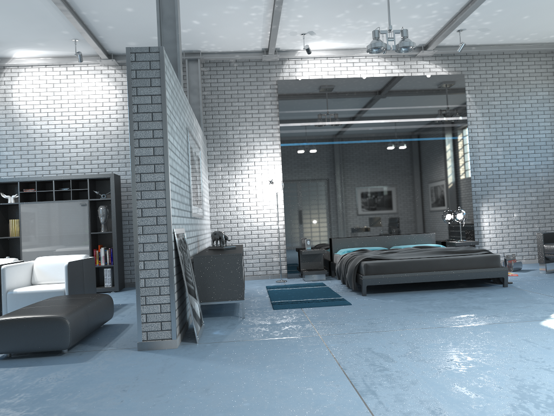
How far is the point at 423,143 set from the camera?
8.60 meters

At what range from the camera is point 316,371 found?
123 inches

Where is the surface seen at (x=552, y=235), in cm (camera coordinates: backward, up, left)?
(-745, -43, -427)

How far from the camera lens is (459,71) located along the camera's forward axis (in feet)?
29.0

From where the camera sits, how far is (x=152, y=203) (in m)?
3.96

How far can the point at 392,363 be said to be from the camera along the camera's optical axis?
10.5 feet

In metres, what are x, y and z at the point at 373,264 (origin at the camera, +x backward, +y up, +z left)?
(-6.13, -0.72, -1.23)

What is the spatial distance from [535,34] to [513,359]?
711 cm

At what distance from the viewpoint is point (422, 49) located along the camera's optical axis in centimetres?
850

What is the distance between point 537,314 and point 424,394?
2458 mm

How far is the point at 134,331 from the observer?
15.3 feet

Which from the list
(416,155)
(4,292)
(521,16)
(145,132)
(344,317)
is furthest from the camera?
(416,155)

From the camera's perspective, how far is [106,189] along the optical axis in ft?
26.7

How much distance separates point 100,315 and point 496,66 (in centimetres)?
806

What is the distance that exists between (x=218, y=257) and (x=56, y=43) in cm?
497

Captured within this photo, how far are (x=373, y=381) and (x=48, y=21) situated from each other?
661 centimetres

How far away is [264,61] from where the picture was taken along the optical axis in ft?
28.3

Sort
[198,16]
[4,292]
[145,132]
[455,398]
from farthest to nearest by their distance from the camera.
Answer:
[198,16]
[4,292]
[145,132]
[455,398]

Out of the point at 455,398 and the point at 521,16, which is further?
the point at 521,16

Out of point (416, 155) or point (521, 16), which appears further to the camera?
point (416, 155)

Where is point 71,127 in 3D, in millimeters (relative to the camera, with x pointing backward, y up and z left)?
(-8350, 1408, 3583)

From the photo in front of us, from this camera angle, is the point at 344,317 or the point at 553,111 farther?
the point at 553,111

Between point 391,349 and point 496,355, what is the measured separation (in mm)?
716
